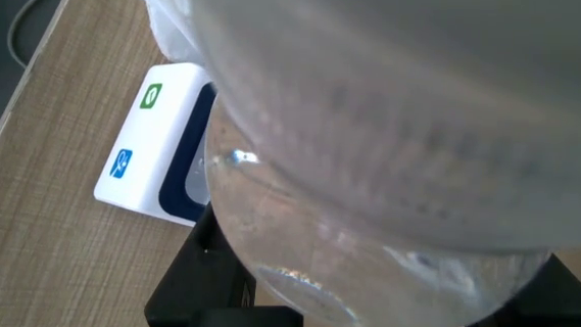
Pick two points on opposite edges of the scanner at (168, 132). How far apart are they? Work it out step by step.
Actual size ≈ 10.8 cm
Opposite edges: (145, 213), (189, 62)
Size in pixels = √((189 − 145)² + (213 − 62)²) = 157 px
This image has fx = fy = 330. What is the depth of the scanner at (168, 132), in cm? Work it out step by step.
Distance = focal length × actual size ÷ size in pixels = 330 × 10.8 ÷ 157 = 22.7 cm
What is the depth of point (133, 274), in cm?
24.6
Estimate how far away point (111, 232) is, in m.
0.236
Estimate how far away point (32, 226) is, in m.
0.204
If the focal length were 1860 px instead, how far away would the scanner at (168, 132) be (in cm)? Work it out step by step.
Distance = focal length × actual size ÷ size in pixels = 1860 × 10.8 ÷ 157 = 127.9 cm
